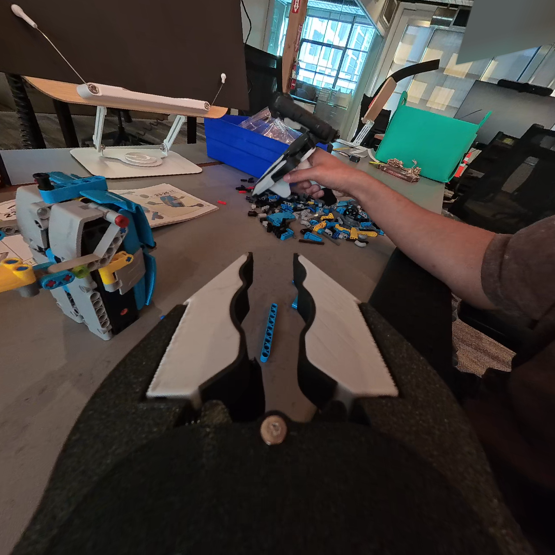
sensor-to-pixel (40, 225) distance	0.146 m.
pixel (225, 202) depth (from camera)	0.459 m.
pixel (249, 126) range from camera	0.659 m.
pixel (482, 157) to pixel (225, 202) straight line	3.366 m.
depth order pixel (28, 207) vs pixel (91, 357) - farther	Pixel (91, 357).
